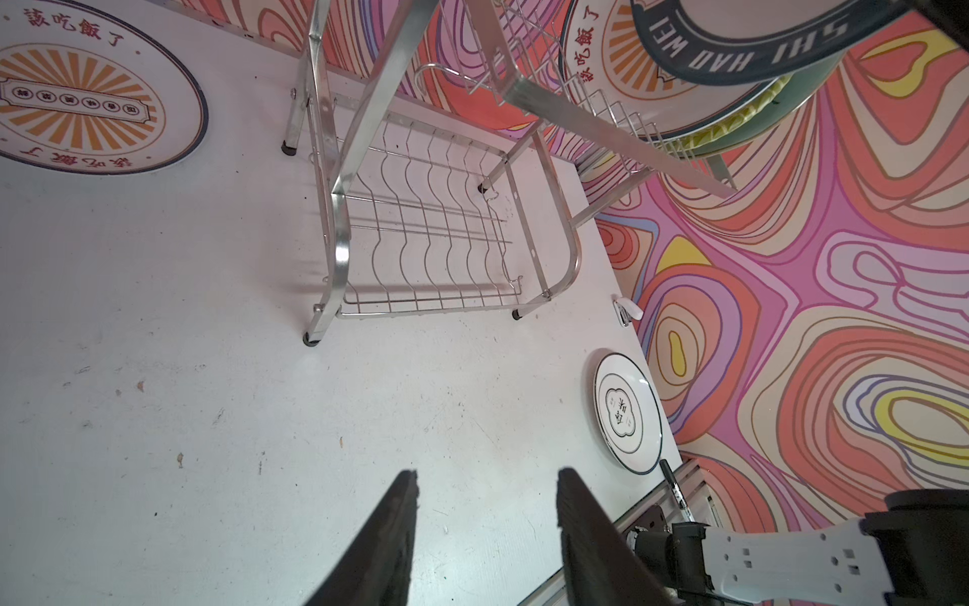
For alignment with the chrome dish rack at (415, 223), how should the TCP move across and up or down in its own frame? Left: 10.0 cm / down: 4.5 cm
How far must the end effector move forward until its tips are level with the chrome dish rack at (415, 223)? ~43.2 cm
